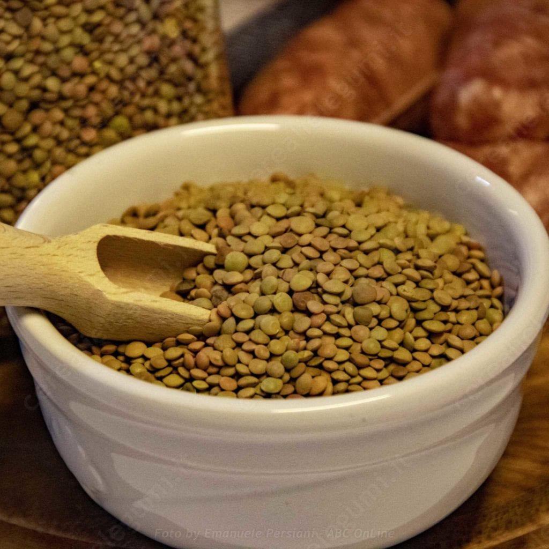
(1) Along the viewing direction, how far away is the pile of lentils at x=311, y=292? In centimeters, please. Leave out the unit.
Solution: 23
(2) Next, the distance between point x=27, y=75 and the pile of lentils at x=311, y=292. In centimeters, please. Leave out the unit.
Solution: 9
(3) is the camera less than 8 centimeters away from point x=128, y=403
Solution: No.
